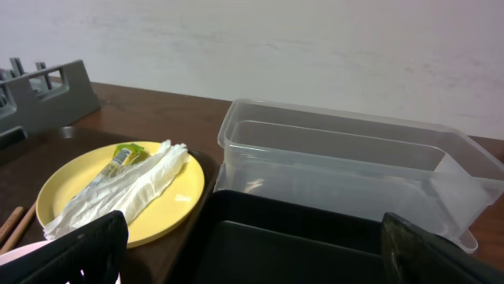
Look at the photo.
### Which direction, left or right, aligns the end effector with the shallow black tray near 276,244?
Right.

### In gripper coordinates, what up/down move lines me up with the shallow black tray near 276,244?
Down by 15.5 cm.

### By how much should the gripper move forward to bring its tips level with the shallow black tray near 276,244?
14.1 cm.

